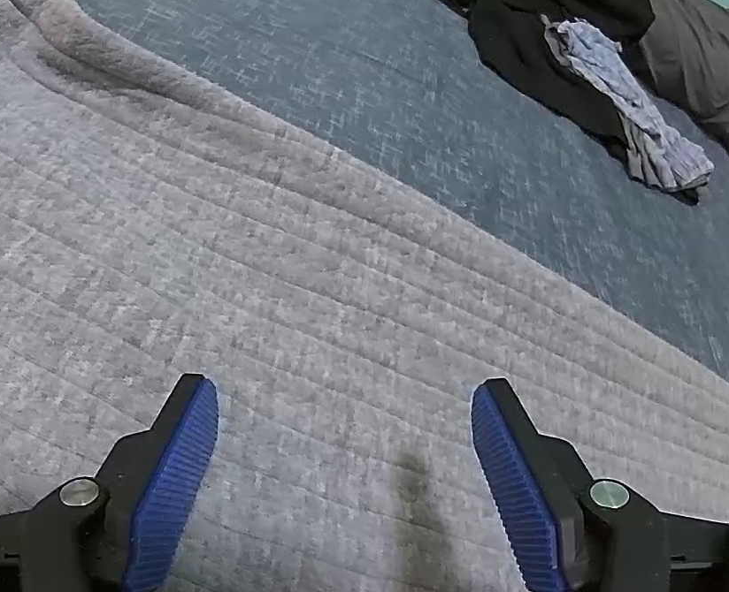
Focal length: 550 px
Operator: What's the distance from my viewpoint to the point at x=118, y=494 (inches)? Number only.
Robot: 3.0
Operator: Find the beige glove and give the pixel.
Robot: no beige glove visible
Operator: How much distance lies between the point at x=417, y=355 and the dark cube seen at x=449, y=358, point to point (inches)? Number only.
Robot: can't see any dark cube
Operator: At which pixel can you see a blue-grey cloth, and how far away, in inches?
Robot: x=633, y=107, 21.3 in
